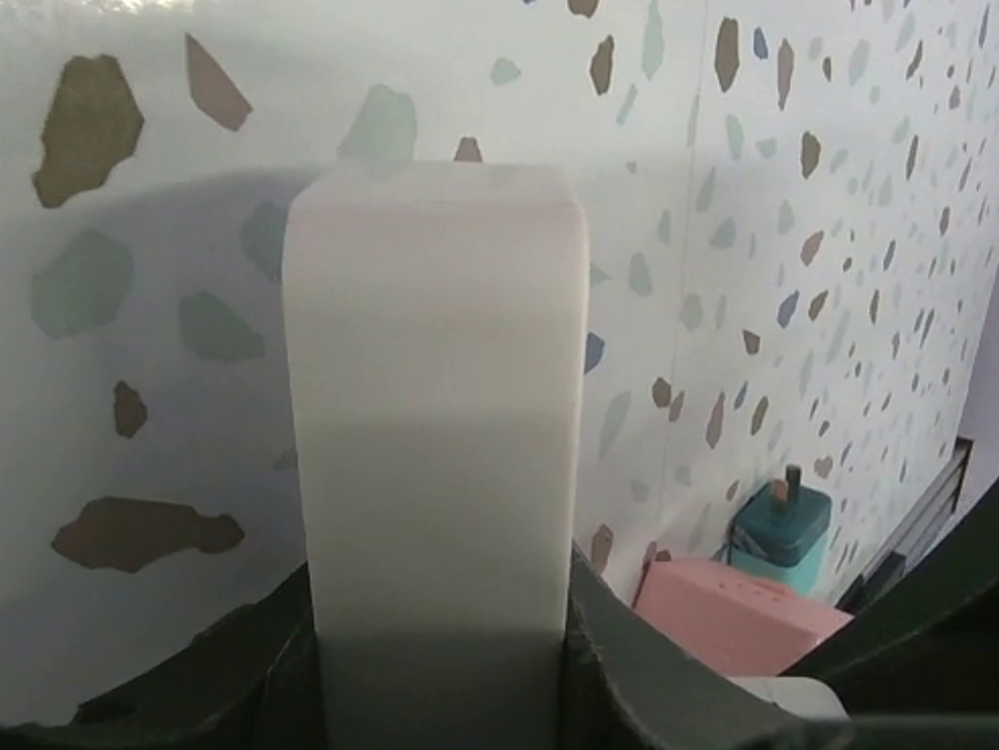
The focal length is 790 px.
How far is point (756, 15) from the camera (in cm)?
22.5
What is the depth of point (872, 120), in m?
0.319
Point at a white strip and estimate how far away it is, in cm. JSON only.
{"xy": [436, 276], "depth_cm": 8.0}
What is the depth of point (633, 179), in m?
0.199
